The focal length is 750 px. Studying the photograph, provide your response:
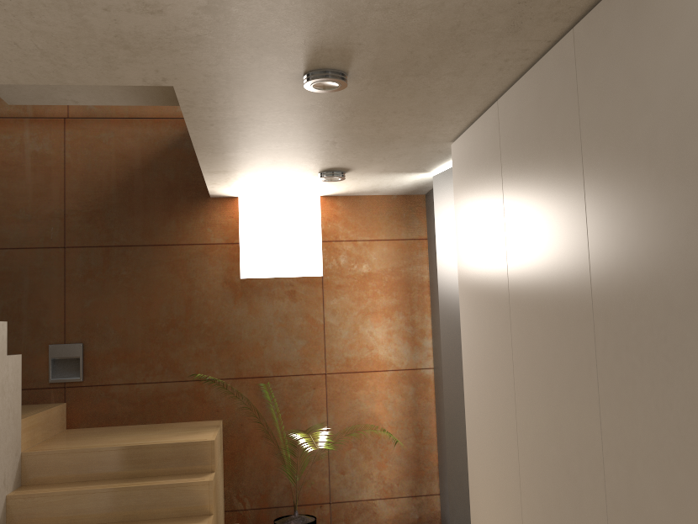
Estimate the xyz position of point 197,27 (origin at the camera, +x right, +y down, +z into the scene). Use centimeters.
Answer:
(-49, -76, 243)

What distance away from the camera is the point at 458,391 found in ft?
14.8

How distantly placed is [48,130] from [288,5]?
366 cm

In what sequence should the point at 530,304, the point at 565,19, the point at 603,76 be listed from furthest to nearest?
the point at 530,304 → the point at 565,19 → the point at 603,76

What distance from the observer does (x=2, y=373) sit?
3931mm

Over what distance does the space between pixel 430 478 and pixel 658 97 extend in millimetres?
4059

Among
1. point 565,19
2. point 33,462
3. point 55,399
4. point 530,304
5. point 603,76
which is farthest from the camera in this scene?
point 55,399

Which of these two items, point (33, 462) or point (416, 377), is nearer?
point (33, 462)

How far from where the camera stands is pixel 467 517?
4406 millimetres

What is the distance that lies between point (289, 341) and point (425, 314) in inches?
40.4

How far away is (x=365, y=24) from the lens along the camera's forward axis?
2.45 m

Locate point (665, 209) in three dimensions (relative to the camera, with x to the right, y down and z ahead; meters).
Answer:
(0.84, -0.14, 1.95)

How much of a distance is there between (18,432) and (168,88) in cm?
205

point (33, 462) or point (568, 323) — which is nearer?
point (568, 323)

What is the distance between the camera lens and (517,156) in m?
3.04

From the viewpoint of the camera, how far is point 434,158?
4.45m

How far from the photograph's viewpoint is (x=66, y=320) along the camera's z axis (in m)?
5.27

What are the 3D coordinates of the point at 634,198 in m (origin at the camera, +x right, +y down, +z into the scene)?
(0.82, -0.18, 2.11)

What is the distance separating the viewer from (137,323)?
5326 mm

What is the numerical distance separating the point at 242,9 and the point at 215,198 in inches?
128

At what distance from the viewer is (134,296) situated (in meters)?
5.34

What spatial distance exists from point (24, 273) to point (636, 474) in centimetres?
442

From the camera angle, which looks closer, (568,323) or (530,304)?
(568,323)
